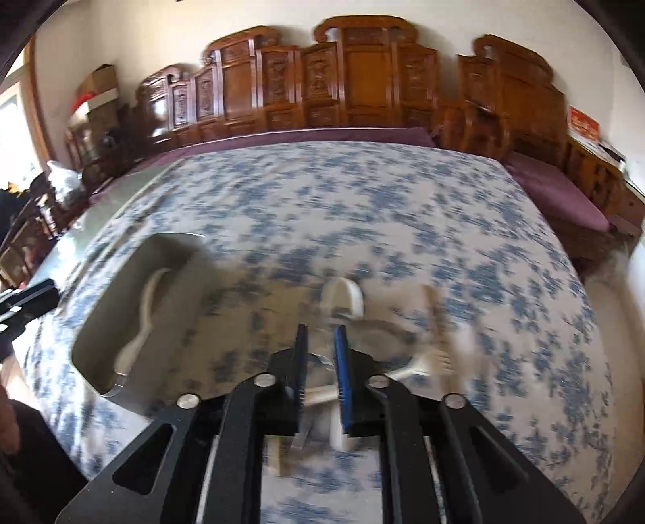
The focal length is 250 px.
measured depth of pixel (308, 449): 15.5 cm
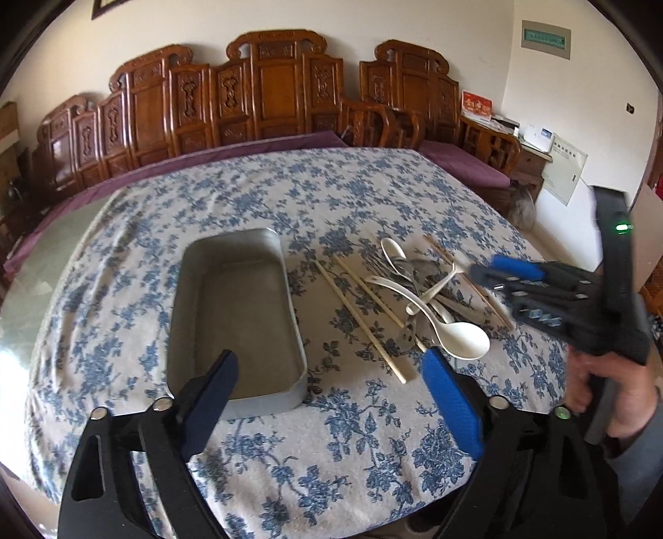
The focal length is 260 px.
measured depth of pixel (544, 294): 12.9 cm
